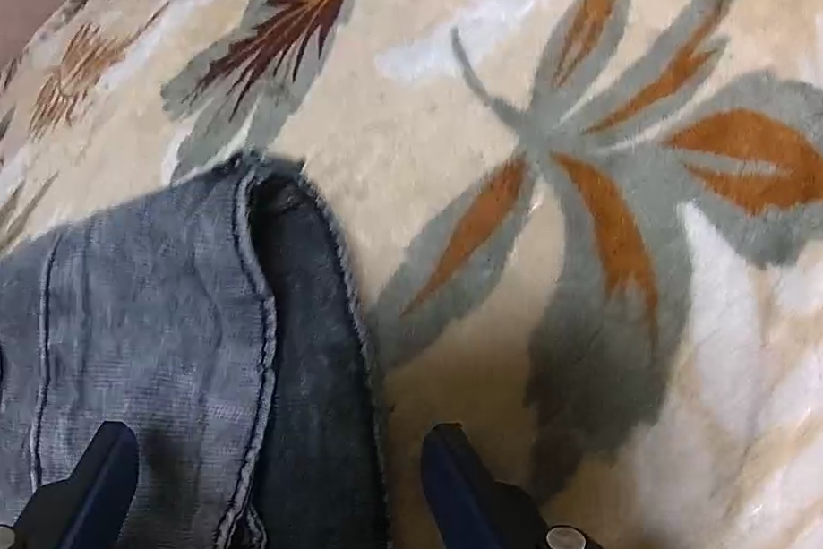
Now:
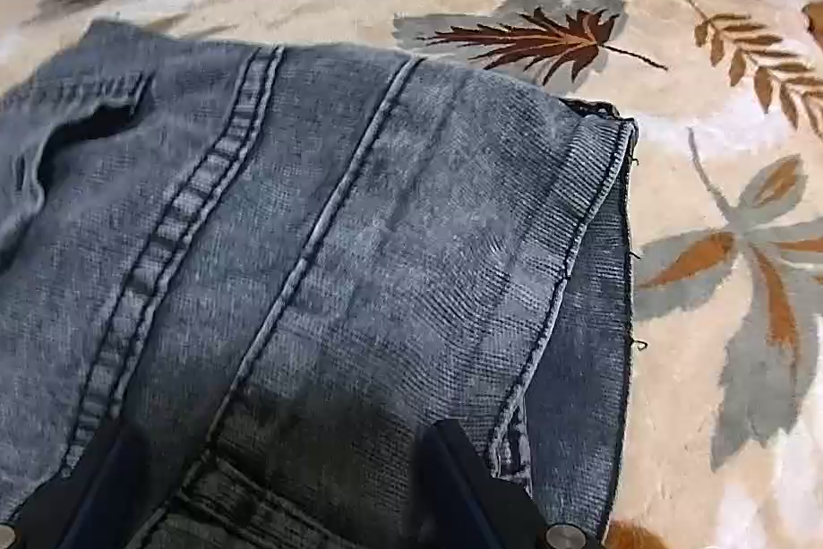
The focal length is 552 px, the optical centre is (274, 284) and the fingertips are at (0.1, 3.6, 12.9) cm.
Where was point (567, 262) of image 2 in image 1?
[265, 351]
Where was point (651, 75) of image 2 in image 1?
out of view
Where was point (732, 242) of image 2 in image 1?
[524, 171]
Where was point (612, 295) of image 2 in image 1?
[342, 361]
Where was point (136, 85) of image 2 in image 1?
out of view
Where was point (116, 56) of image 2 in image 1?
out of view
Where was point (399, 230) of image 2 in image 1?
[80, 418]
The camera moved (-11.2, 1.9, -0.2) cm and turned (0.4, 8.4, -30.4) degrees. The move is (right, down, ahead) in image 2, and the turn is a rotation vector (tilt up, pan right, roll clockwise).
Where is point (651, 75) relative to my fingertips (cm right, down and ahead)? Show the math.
Same point in image 1: out of view, so can't triangulate
Estimated depth: about 22.0 cm
Right of the camera: about 19.5 cm
Down from the camera: about -10.8 cm
Offset = (right, down, depth) - fingertips = (19.5, -10.8, 22.0) - (0.1, 3.6, 12.9) = (19.4, -14.4, 9.1) cm
Between the fingers? no
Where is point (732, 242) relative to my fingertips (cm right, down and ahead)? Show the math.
Same point in image 1: (524, 171)
Lens distortion: too large to triangulate
Estimated depth: about 14.9 cm
Right of the camera: about 16.8 cm
Down from the camera: about -1.6 cm
Offset = (right, down, depth) - fingertips = (16.8, -1.6, 14.9) - (0.1, 3.6, 12.9) = (16.7, -5.2, 2.0) cm
Between the fingers? no
